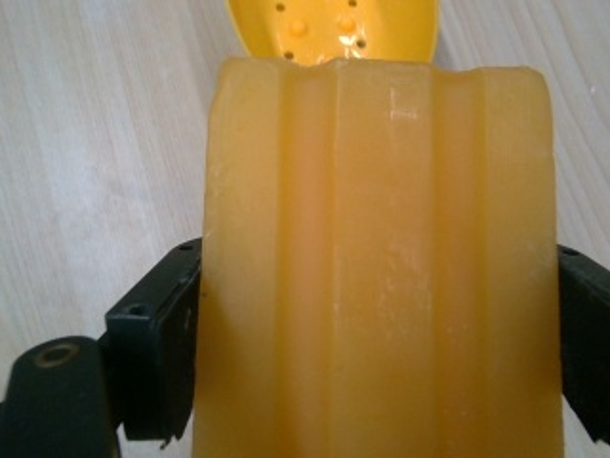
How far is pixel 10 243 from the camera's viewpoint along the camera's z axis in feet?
0.60

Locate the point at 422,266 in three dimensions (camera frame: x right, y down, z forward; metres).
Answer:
(0.021, 0.007, 0.074)

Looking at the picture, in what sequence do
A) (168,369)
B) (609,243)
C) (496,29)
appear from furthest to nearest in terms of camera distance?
(496,29), (609,243), (168,369)

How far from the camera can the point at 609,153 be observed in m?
0.20

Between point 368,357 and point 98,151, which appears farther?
point 98,151

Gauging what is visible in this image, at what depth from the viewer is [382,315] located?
2.88 inches

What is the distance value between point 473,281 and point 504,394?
0.02 meters

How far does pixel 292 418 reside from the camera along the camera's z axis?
7.4 cm

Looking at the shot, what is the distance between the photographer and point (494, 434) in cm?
7.1

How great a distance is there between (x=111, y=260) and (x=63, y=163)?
50 millimetres

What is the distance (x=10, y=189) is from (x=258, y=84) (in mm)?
161

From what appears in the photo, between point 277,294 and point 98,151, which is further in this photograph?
point 98,151

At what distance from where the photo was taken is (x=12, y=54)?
20.0 cm

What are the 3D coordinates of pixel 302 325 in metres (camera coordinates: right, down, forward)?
(0.000, 0.017, 0.075)

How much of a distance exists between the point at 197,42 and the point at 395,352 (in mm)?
185

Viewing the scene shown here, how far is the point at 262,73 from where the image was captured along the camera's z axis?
3.17 inches

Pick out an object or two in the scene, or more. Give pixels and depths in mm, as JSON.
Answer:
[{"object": "sponge", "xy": [378, 268], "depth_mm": 74}]

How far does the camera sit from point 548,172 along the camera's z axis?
0.08 metres
